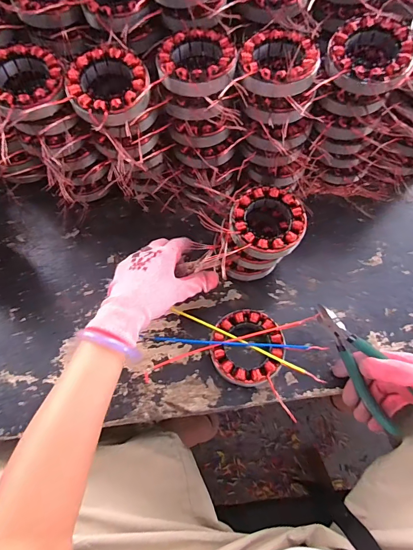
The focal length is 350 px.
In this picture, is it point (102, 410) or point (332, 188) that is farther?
point (332, 188)

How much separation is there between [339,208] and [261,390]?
11.35 inches

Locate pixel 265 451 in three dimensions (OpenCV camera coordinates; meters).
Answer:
(0.150, 0.449, 0.897)

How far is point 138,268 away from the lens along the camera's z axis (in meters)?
0.390

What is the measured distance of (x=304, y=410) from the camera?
0.923 meters

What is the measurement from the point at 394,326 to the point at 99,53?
0.476 metres

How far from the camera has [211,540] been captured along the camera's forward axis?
447mm

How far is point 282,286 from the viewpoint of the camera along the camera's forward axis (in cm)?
47.8

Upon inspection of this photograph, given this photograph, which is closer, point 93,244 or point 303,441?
point 93,244

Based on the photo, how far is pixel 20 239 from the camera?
1.686 feet

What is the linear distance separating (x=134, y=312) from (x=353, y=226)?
1.124 ft

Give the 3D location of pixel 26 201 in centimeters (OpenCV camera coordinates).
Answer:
(-27.0, -11.1, 53.1)

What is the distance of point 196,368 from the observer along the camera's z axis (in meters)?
0.436

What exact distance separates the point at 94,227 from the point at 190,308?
7.54 inches

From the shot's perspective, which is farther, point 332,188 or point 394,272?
point 332,188

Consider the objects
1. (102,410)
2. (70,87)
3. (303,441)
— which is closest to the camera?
(102,410)

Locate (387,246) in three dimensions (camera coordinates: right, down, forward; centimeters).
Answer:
(25.4, -4.0, 49.5)

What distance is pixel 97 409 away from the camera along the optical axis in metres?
0.333

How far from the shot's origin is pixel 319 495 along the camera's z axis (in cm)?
53.4

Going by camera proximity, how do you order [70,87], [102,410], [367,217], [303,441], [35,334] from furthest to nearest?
[303,441], [367,217], [35,334], [70,87], [102,410]

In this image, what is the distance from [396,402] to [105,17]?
55.6 centimetres

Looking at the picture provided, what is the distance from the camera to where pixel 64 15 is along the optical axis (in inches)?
16.89

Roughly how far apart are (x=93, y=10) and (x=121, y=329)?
37.3 centimetres
